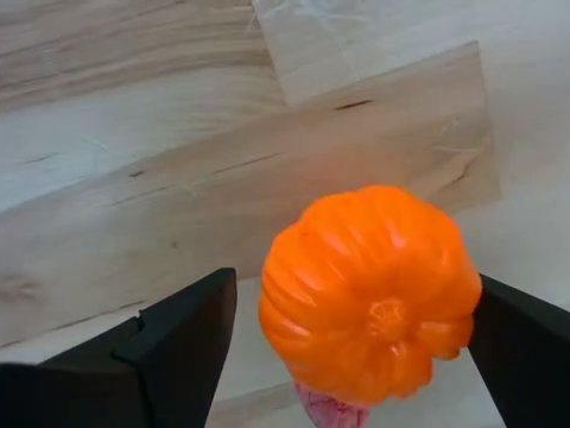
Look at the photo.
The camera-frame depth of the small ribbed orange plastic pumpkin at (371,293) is eighty millimetres.
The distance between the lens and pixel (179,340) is seventy-two millimetres.
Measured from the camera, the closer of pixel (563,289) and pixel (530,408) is pixel (530,408).
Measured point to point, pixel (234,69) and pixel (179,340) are sixty-three millimetres apart.
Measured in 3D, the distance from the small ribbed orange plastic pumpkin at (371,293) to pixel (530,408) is thirty-eight millimetres.
